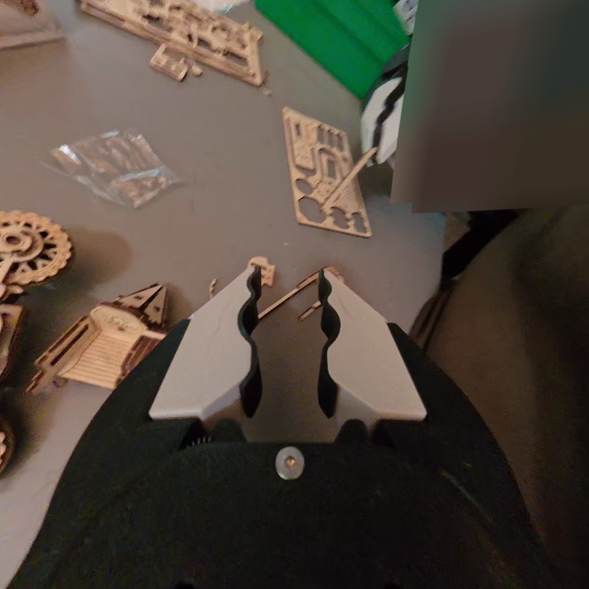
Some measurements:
Depth-wise, of the spot at pixel column 473, row 319 and the spot at pixel column 12, row 445, the nearer is the spot at pixel column 12, row 445.
The nearer to the camera, of the spot at pixel column 217, row 79 and the spot at pixel column 359, row 413, is the spot at pixel column 359, row 413.
Relative to the camera, the spot at pixel column 65, row 31 sits at a depth of 0.204 m.
The range from the camera to the spot at pixel column 481, row 297 is 0.228 m.
The distance between the lens and the spot at pixel column 203, row 98 is 0.245 m.
As the crow flies, the spot at pixel column 217, row 79 to the spot at pixel column 473, row 319 is 0.352 m.
